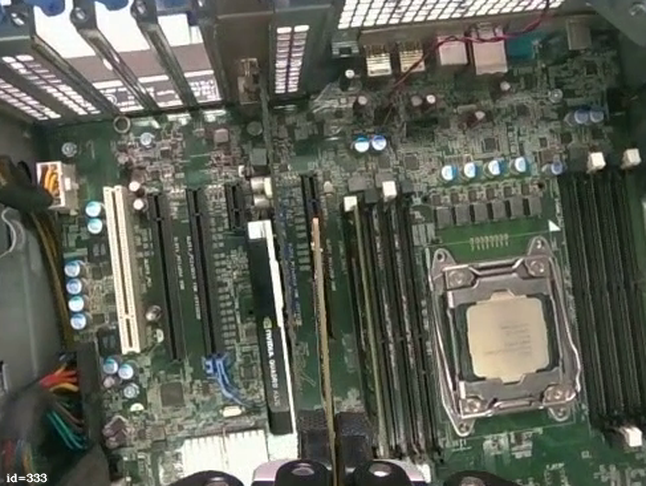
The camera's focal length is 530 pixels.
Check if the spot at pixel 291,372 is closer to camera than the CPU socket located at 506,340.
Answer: Yes
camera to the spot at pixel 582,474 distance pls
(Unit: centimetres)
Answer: Estimated at 30.1 cm.
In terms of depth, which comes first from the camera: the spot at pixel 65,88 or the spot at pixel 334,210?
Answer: That's the spot at pixel 65,88.
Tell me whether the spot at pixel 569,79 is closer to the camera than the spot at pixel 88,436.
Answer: No
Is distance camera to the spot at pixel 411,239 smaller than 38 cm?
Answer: Yes
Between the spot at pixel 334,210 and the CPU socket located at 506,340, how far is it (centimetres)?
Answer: 11.6 cm or so.
